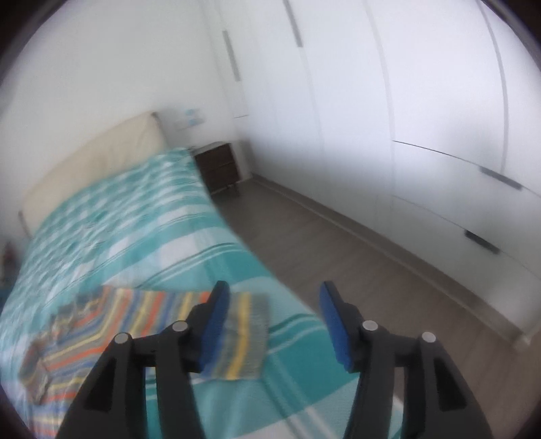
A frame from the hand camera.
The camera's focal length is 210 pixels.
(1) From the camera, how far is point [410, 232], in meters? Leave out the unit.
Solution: 0.669
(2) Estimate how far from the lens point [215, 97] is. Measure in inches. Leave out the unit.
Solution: 58.5
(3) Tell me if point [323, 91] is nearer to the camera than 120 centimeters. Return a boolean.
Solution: true
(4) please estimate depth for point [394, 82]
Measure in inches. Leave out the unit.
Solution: 16.7
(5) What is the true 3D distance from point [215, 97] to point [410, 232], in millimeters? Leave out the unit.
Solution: 1755
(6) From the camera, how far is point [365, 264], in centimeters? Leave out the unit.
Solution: 82.3
